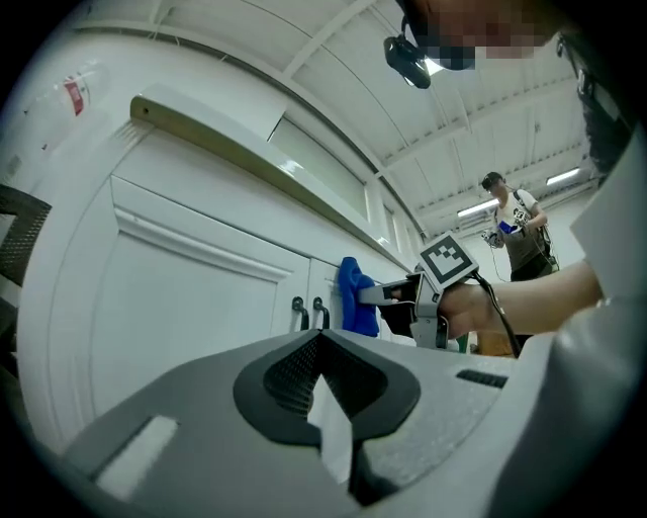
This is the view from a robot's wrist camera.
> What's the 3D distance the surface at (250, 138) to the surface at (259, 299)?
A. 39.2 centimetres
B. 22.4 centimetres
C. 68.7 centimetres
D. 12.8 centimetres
B
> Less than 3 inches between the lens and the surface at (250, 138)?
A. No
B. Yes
A
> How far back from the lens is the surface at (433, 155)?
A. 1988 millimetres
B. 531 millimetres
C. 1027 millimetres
A
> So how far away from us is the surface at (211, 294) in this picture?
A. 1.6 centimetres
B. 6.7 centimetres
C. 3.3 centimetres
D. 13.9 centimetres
D
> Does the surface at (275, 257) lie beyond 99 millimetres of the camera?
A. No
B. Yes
B
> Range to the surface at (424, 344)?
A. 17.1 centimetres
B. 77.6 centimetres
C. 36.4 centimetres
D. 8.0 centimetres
A
